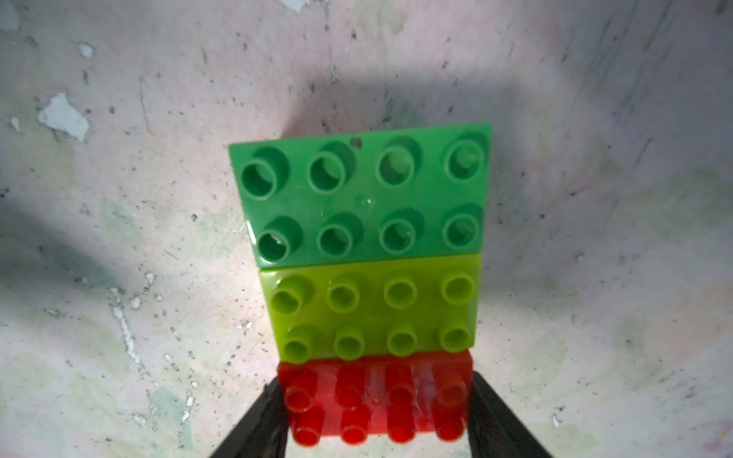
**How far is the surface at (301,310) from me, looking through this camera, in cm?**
7.1 centimeters.

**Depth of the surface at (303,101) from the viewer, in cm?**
The surface at (303,101) sits about 8.7 centimeters away.

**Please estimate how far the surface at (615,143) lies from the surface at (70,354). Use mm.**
approx 246 millimeters

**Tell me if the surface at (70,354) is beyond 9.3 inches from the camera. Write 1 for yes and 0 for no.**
0

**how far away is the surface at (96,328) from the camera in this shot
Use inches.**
About 4.6 inches from the camera.

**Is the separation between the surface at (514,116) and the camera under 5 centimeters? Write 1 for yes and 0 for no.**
0

